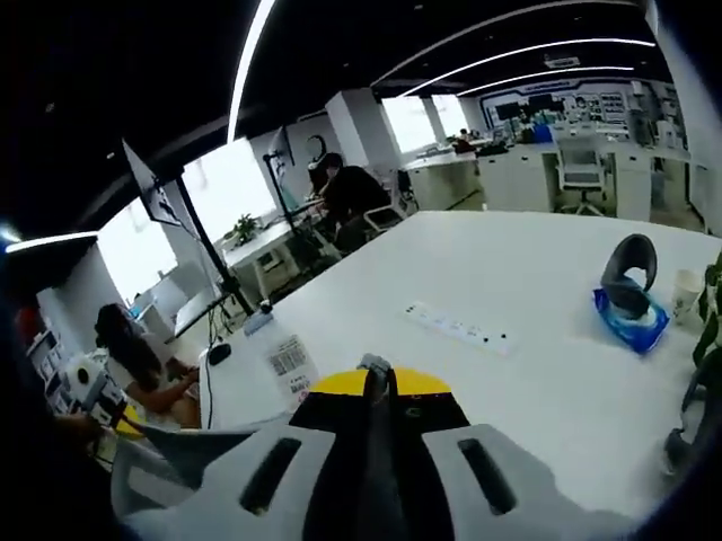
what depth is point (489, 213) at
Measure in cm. Looks like 84.1 cm.
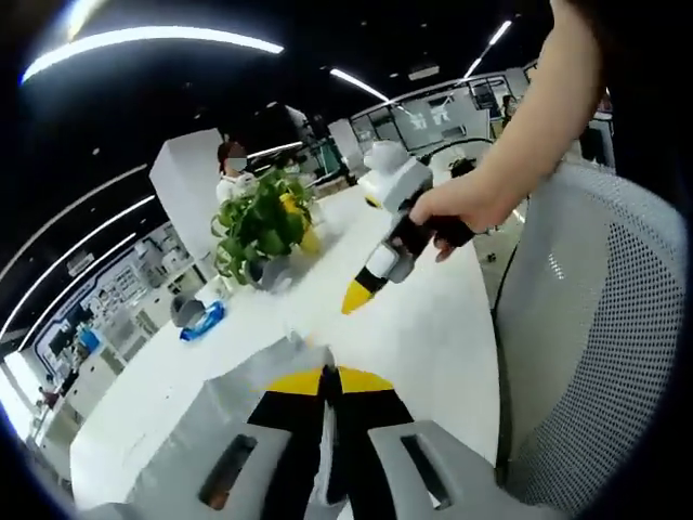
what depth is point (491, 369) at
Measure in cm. Looks like 18.3 cm.
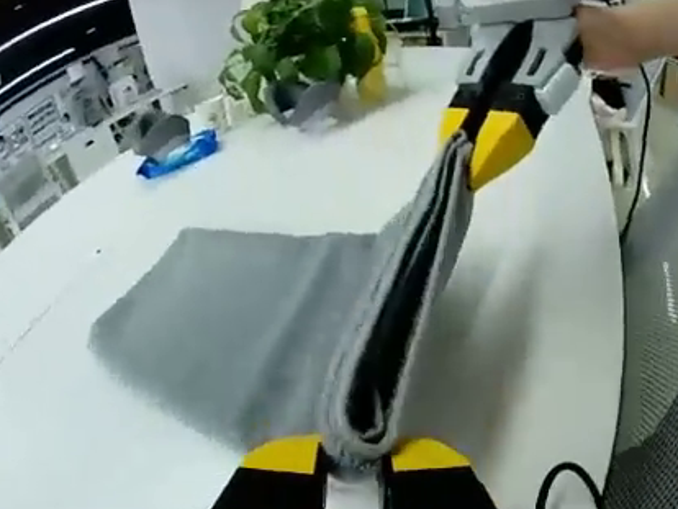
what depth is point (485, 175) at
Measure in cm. Looks like 17.8 cm.
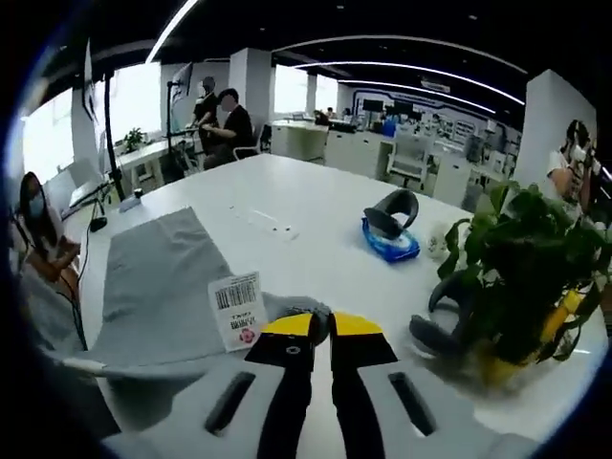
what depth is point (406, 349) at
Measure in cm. Looks like 26.5 cm.
